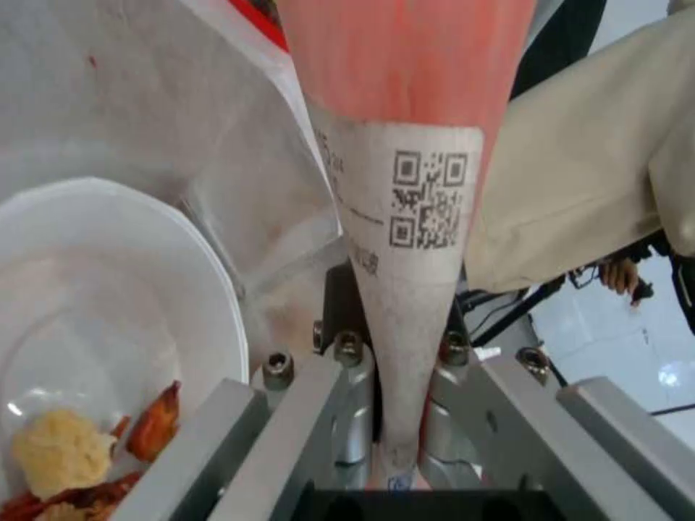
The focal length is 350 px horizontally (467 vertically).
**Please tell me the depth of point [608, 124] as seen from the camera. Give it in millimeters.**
682 millimeters

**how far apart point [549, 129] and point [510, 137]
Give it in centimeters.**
7.7 centimeters

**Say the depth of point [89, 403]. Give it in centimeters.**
28.1 centimeters

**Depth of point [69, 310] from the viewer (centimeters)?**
27.9 centimeters

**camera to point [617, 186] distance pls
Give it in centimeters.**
68.5 centimeters

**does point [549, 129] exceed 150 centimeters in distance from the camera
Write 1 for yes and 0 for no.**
0

